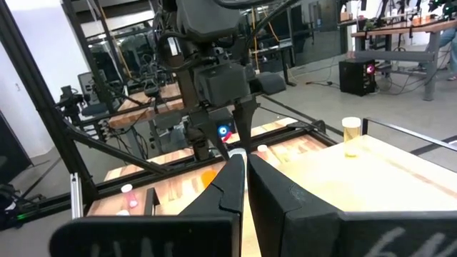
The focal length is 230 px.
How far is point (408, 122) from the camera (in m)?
2.44
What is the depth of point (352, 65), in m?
3.34
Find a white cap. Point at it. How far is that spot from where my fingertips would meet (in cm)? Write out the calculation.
Where the fingertips would meet: at (249, 166), depth: about 10.9 cm
White cap: at (351, 121), depth: about 36.7 cm
Ahead = object depth - fingertip depth = 36.7 - 10.9 = 25.8 cm
Right of the fingertips: about 18.7 cm
Down from the fingertips: about -2.6 cm
Straight-line distance = sqrt(ahead^2 + right^2 + down^2) = sqrt(25.8^2 + 18.7^2 + (-2.6)^2) = 32.0 cm
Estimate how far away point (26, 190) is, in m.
2.79
